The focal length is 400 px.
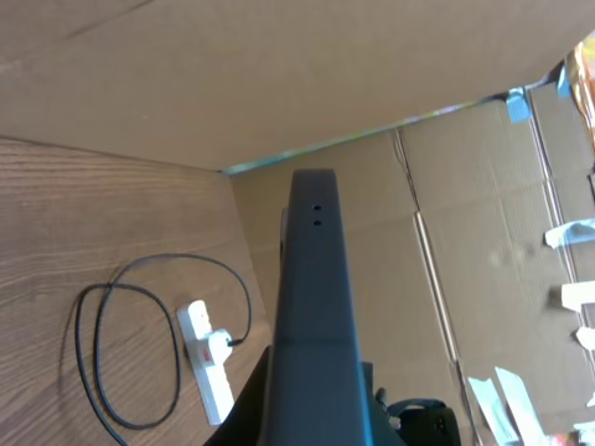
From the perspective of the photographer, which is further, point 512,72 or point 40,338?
point 512,72

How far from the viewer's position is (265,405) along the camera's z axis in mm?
63

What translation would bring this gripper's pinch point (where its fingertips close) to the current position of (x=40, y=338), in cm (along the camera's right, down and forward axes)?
(-26.9, 8.6, 32.9)

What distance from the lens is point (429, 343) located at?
97.6 centimetres

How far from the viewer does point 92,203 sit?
551 mm

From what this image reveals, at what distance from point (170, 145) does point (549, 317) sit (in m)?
0.907

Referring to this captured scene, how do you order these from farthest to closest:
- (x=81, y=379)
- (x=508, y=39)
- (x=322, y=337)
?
(x=508, y=39), (x=81, y=379), (x=322, y=337)

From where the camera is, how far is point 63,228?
0.493 meters

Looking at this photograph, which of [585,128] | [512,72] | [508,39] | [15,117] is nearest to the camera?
[15,117]

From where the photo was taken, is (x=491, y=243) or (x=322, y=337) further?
(x=491, y=243)

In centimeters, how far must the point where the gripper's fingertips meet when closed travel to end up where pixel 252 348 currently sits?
86.6

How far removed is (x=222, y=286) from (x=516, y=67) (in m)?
0.739

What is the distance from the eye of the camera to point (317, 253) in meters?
0.090

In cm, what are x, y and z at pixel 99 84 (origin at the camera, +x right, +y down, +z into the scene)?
(-19.1, -13.4, 39.6)

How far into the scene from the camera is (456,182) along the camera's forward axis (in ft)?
3.089

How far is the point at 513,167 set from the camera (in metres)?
0.912

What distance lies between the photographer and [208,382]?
67.0cm

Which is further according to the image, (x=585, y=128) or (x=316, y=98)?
(x=585, y=128)

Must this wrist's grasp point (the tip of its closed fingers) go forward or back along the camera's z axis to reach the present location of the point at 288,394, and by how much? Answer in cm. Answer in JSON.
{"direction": "back", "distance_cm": 3.2}

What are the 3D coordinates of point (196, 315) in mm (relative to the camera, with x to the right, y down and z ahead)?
(-168, 154, 680)

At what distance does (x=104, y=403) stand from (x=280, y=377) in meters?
0.504

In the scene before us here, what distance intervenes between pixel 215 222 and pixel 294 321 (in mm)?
852

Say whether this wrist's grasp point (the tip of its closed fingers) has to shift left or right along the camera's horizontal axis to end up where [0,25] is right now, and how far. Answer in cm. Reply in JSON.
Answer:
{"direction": "left", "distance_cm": 20.3}

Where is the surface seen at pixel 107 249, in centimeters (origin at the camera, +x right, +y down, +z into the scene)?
(-25.6, 3.6, 55.3)

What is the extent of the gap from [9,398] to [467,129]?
0.945m

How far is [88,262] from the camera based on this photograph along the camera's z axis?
1.691 ft

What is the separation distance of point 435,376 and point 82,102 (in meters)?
0.936
